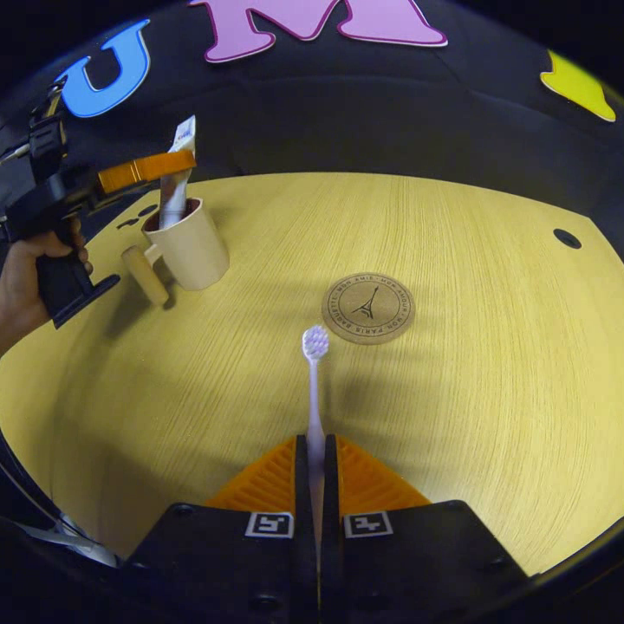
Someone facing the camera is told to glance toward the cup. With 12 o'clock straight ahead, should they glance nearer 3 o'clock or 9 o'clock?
3 o'clock
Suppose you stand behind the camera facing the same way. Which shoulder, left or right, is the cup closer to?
Left
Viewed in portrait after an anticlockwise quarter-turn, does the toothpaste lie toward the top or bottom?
Bottom
